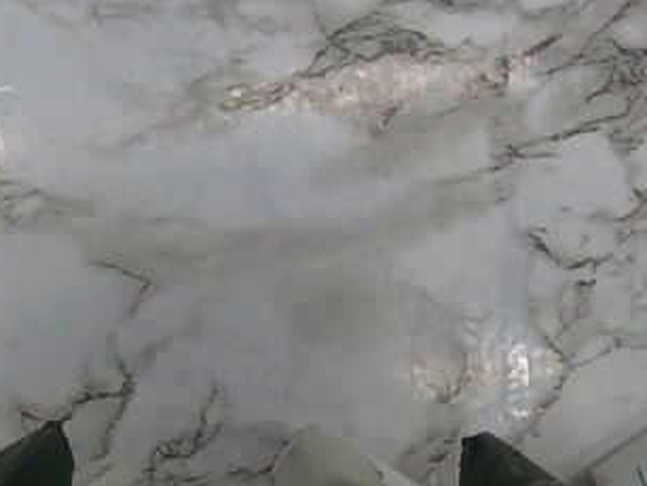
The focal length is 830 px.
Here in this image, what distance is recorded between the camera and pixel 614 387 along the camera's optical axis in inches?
10.73

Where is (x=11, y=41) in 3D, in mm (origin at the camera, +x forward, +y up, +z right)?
(208, 49, -77)

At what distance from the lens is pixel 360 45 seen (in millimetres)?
238

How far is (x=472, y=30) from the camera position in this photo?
9.78 inches

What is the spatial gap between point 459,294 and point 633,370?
0.071 metres

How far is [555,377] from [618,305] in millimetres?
32

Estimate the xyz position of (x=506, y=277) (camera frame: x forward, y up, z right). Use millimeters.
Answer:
(257, -11, 56)

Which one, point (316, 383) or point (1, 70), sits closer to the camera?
point (1, 70)

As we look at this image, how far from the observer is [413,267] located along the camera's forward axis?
247 millimetres

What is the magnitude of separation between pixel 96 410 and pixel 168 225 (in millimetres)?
54

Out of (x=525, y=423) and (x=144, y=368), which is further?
(x=525, y=423)

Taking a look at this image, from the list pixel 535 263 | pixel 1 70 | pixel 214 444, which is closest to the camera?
pixel 1 70

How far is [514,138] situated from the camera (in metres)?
0.255

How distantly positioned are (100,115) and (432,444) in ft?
0.448

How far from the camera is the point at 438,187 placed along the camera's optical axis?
0.248 m

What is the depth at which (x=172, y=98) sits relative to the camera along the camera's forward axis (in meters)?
0.222

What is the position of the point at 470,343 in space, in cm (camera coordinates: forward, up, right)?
(25.4, -3.1, 4.5)

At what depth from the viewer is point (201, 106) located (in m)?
0.224

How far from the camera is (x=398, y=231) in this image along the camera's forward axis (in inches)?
9.62

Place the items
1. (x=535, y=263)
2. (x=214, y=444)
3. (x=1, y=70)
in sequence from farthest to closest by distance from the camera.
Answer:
(x=535, y=263) → (x=214, y=444) → (x=1, y=70)

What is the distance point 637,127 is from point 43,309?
0.188 meters
